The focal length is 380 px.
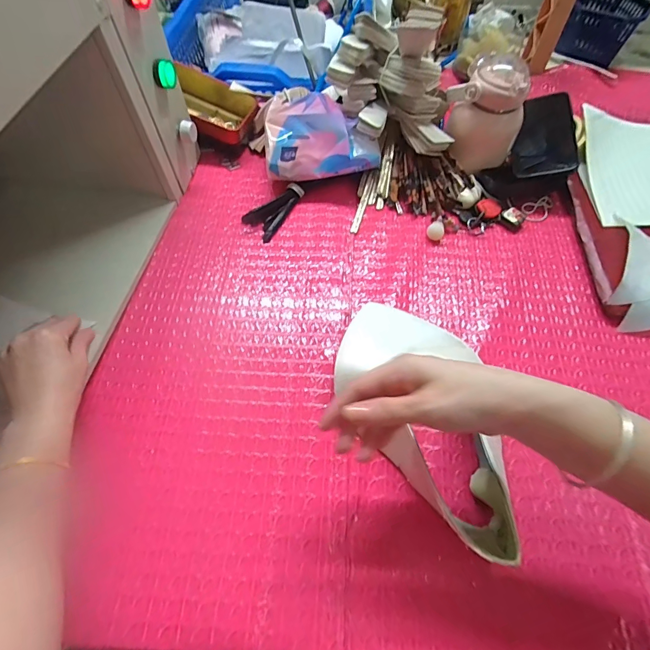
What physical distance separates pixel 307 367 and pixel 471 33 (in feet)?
2.095

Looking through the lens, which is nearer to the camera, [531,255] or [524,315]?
[524,315]

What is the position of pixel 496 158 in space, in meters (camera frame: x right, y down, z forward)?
(0.231, -0.225, 0.509)

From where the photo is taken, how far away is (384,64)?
1.617ft

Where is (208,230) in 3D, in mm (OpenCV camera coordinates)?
(-156, -126, 502)

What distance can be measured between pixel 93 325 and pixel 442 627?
0.439 m

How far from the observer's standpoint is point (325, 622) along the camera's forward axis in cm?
29.9

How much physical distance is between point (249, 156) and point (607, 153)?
1.698 feet

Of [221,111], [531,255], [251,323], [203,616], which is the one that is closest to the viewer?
[203,616]

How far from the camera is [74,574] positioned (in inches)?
12.21

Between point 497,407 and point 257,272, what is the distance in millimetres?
329

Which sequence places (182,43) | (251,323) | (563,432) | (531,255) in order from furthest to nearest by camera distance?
(182,43) → (531,255) → (251,323) → (563,432)

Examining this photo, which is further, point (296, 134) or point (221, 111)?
point (221, 111)

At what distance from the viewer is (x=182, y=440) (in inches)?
14.55

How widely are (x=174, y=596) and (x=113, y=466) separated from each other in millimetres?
125

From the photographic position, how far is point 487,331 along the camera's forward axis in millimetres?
427

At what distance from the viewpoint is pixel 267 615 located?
11.81 inches

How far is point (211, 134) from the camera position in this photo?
534 mm

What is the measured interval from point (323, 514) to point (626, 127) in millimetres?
680

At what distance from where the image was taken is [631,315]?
419 mm

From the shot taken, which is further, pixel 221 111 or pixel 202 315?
pixel 221 111

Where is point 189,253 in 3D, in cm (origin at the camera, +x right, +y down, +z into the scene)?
(-17.4, -9.2, 48.3)

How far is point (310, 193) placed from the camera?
0.526 m
